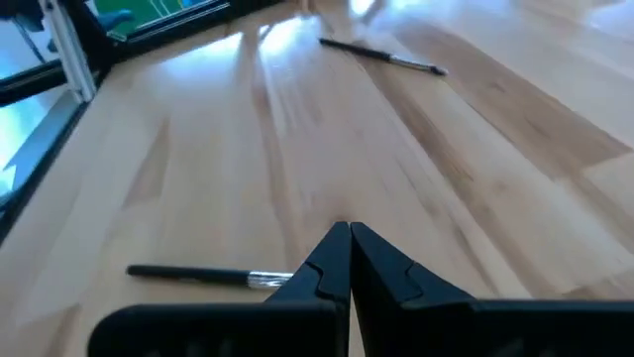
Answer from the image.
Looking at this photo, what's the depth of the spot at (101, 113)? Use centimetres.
around 38cm

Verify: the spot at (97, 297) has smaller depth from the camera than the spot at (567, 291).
no

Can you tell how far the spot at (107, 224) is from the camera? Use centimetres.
around 23cm

